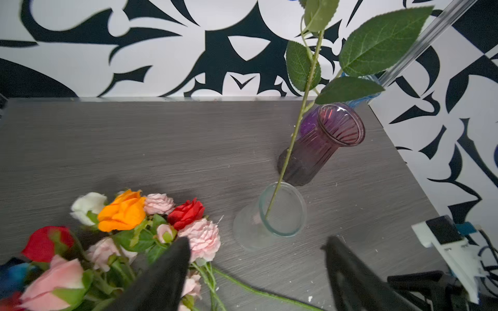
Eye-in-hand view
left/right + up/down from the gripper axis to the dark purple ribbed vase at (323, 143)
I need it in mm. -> right by 134 mm, down by 53 mm
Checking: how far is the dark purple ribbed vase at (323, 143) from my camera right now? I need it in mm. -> about 334 mm
